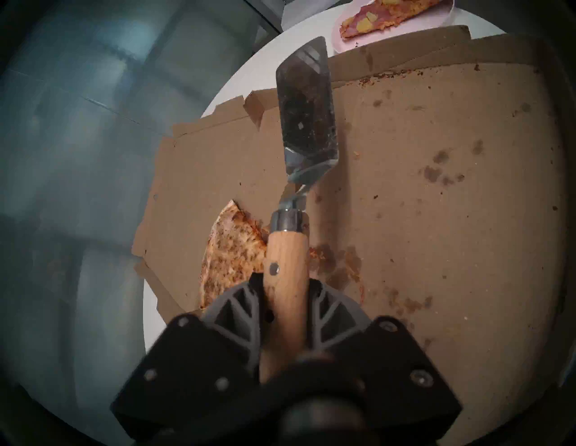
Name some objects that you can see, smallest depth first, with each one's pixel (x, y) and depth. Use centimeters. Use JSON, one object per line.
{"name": "cardboard pizza box", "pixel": [444, 211], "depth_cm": 16.5}
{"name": "pizza slice", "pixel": [235, 249], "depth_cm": 31.1}

